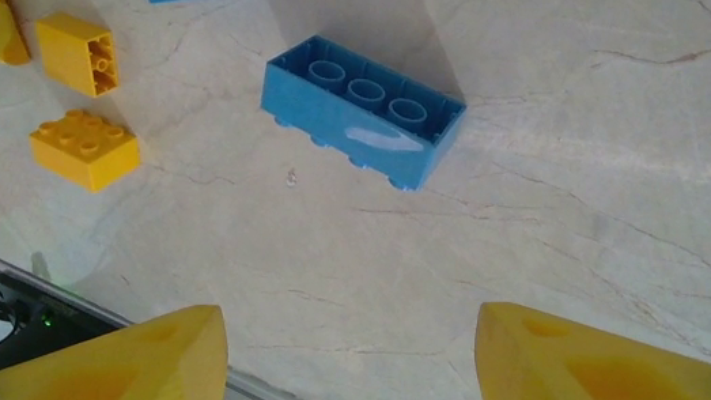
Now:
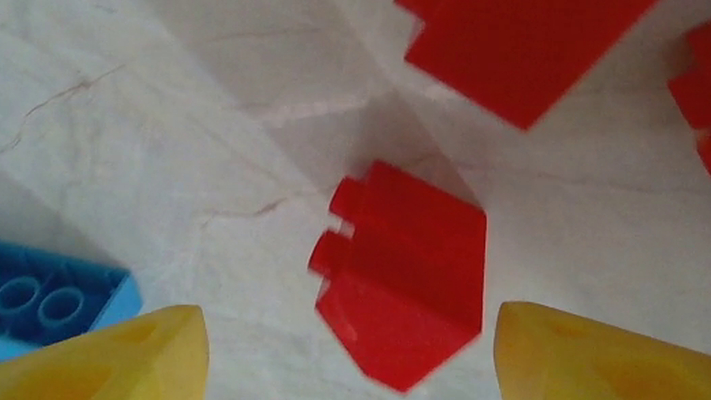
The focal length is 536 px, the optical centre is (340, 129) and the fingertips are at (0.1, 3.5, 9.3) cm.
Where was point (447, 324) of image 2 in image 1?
out of view
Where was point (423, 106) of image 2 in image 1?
out of view
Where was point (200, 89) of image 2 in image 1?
out of view
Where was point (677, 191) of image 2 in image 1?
out of view
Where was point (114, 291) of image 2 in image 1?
[452, 119]
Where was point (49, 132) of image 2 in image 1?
out of view
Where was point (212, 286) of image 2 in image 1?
[550, 136]
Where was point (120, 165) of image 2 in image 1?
out of view
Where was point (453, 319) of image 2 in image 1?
out of view
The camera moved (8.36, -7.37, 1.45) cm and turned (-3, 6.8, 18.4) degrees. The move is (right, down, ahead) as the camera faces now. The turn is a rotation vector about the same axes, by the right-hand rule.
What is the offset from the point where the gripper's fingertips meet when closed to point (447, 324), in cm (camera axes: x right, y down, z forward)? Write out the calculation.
Same point in image 1: out of view, so can't triangulate
Estimated depth ≈ 9.8 cm
Right of the camera = (x − centre x) × depth ÷ focal length = (447 − 340) × 9.8 ÷ 536 = 2.0 cm
Down from the camera = (y − centre y) × depth ÷ focal length = (324 − 129) × 9.8 ÷ 536 = 3.6 cm
Offset = (right, down, depth) − fingertips = (2.0, 3.6, 9.8) − (0.1, 3.5, 9.3) = (1.9, 0.1, 0.5) cm
Between the fingers? yes
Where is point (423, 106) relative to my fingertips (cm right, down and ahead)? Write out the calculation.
Same point in image 1: out of view, so can't triangulate
Estimated depth ≈ 10.8 cm
Right of the camera = (x − centre x) × depth ÷ focal length = (423 − 340) × 10.8 ÷ 536 = 1.7 cm
Down from the camera = (y − centre y) × depth ÷ focal length = (106 − 129) × 10.8 ÷ 536 = -0.5 cm
Offset = (right, down, depth) − fingertips = (1.7, -0.5, 10.8) − (0.1, 3.5, 9.3) = (1.6, -4.0, 1.5) cm
Between the fingers? no
